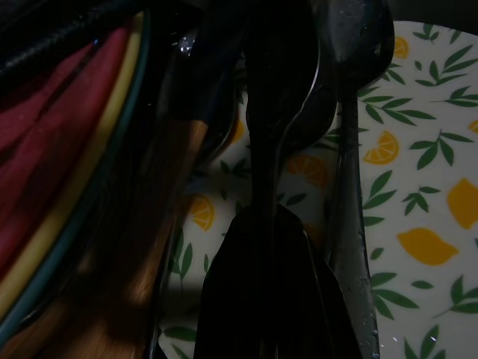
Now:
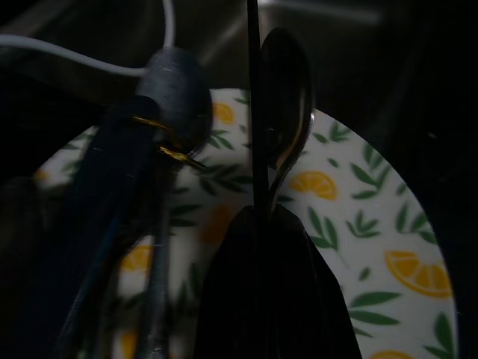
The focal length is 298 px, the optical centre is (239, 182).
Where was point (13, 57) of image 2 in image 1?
out of view
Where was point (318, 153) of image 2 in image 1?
out of view
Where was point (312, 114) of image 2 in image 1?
moved
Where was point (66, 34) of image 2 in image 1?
out of view
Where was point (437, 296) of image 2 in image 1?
out of view
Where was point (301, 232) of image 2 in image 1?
on the gripper
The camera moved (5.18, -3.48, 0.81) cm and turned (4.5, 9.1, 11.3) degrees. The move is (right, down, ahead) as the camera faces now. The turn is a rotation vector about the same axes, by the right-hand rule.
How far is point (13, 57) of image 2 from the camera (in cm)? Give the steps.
Match in image 1: out of view, so can't triangulate
Depth ≈ 27.8 cm
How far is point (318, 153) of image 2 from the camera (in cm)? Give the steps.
Match in image 1: out of view, so can't triangulate
Depth ≈ 14.9 cm
